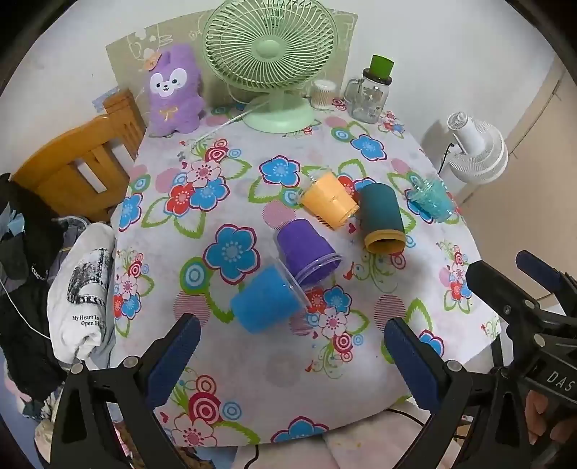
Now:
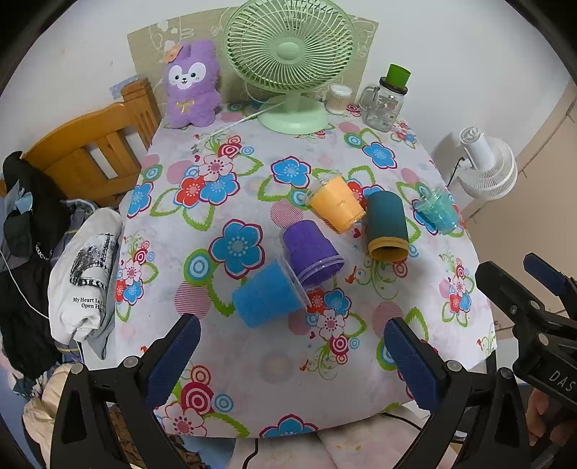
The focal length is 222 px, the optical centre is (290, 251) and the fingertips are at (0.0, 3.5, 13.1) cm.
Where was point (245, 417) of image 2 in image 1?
[254, 423]
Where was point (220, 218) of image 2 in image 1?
[212, 224]
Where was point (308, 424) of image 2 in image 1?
[319, 425]
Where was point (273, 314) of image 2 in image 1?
[273, 317]
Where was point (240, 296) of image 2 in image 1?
[239, 302]
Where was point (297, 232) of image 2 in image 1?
[291, 232]
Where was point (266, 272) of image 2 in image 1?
[262, 276]
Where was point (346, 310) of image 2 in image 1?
[347, 307]
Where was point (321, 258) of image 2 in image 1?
[317, 256]
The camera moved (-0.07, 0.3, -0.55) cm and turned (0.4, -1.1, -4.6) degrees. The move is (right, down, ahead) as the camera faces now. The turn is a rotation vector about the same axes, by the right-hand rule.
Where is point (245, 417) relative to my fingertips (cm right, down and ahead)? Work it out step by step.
Match in image 1: (254, 423)
Lens distortion: too large to triangulate
Depth ≈ 23.6 cm
Right of the camera ≈ -6.2 cm
Down from the camera ≈ 22.6 cm
From the fingertips = (right, down, depth) − fingertips = (-6.2, 22.6, 23.6) − (0.0, 3.5, 13.1) = (-6.2, 19.1, 10.5) cm
Between the fingers? no
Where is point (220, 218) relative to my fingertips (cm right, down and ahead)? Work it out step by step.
Match in image 1: (212, 224)
Lens distortion: small
Without the rotation = (212, 224) rotated by (-0.4, 1.1, 4.6) degrees = (219, 220)
Disparity in y = 220 − 218 = 2 px, too small to triangulate
Depth ≈ 35.0 cm
Right of the camera ≈ -11.5 cm
Down from the camera ≈ -5.4 cm
From the fingertips = (right, down, depth) − fingertips = (-11.5, -5.4, 35.0) − (0.0, 3.5, 13.1) = (-11.5, -8.9, 21.9) cm
Between the fingers? no
